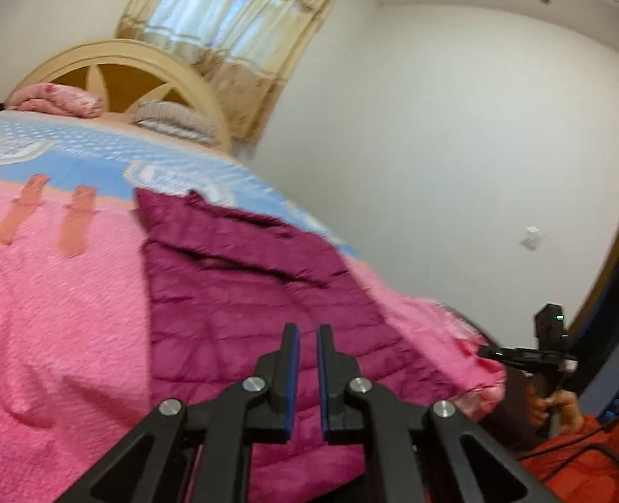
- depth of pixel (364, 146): 76.0 in
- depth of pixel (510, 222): 46.9 in
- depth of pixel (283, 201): 41.5 in
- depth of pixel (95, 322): 7.5 in
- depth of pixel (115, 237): 12.4 in
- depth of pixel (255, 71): 68.4 in
